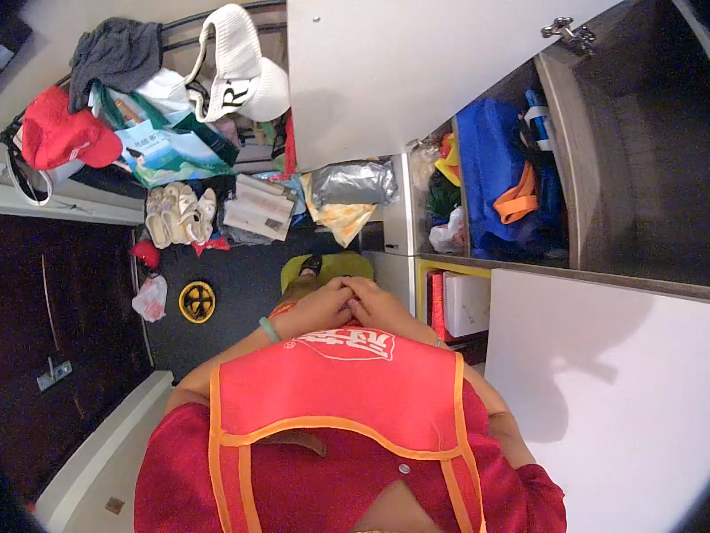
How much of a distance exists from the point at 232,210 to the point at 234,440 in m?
1.041

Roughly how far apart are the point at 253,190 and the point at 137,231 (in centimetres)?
113.4

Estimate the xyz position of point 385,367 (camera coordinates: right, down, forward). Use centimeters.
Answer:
(2.7, 9.3, 23.8)

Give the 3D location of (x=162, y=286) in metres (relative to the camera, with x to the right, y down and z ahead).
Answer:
(-1.268, 0.147, 1.466)

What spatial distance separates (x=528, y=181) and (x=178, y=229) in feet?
3.926

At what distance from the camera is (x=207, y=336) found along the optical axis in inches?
64.45

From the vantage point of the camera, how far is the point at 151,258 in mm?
1389

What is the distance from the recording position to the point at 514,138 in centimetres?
44.1

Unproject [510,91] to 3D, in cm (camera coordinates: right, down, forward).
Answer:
(33.0, -36.8, 41.9)

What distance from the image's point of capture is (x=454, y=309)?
0.693m

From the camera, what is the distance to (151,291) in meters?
1.439

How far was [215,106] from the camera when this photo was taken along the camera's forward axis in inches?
11.93

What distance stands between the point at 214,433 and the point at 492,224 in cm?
56.3

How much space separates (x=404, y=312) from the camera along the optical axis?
1.358 ft

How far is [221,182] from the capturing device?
3.286 feet

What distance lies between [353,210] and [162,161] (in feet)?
2.564

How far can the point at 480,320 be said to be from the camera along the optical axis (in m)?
0.697
